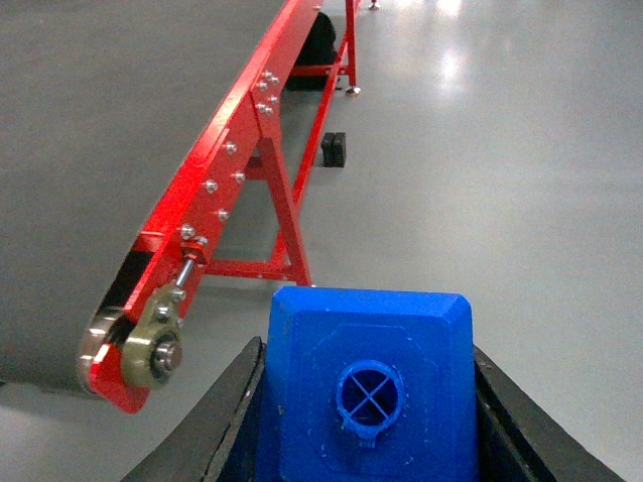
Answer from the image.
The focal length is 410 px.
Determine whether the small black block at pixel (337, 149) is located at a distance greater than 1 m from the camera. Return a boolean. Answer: True
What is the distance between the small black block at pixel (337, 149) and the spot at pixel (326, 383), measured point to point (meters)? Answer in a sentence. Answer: Measured in 3D, the distance from the small black block at pixel (337, 149) to the spot at pixel (326, 383) is 1.771 m.
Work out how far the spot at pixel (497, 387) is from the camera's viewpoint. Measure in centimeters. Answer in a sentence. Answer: The z-distance from the camera to the spot at pixel (497, 387) is 7.4 cm.
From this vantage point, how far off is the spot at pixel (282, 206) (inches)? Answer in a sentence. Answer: Looking through the camera, the spot at pixel (282, 206) is about 40.4 in away.
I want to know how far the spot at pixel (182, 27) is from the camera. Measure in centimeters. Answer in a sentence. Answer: The range from the camera to the spot at pixel (182, 27) is 92.3 cm.
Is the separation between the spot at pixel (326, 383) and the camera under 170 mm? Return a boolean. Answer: True
